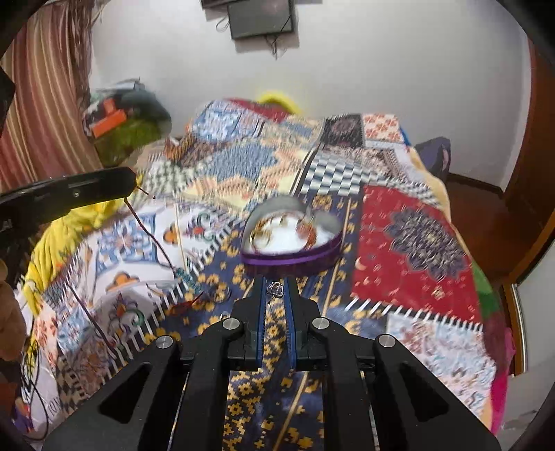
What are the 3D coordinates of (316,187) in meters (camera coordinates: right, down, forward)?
(0.067, -0.062, 0.308)

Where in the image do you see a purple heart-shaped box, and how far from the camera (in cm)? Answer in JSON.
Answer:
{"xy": [289, 239], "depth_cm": 21.2}

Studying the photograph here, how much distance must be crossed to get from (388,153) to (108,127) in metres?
1.706

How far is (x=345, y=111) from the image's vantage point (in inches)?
46.97

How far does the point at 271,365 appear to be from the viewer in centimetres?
13.6

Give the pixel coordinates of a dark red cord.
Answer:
[146,231]

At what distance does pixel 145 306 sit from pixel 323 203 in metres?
0.238

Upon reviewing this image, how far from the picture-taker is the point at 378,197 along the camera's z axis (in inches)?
10.47

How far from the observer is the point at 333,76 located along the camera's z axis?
104.4 centimetres

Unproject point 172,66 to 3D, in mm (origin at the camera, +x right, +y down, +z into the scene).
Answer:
(-748, -1239, 1152)

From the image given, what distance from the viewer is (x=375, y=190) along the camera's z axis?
0.282 m

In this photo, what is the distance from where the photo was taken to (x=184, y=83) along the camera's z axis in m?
1.254

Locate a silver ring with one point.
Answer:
(221,293)

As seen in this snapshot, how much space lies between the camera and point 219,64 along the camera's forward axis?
112.3 cm

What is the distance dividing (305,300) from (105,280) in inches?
8.23

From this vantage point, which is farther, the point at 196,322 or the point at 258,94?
the point at 258,94

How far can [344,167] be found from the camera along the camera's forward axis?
0.334 metres

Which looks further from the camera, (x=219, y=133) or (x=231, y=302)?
(x=219, y=133)

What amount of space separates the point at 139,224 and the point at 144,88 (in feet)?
5.760

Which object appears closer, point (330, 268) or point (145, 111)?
point (330, 268)
